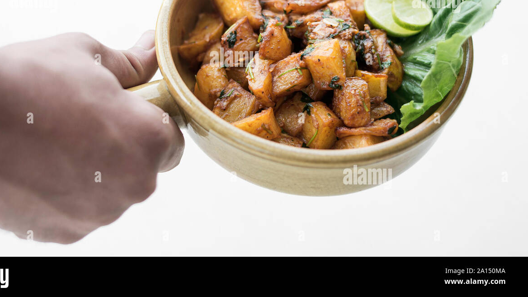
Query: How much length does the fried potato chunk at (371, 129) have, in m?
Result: ~0.033 m
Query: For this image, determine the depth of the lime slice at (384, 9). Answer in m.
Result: ~0.401 m
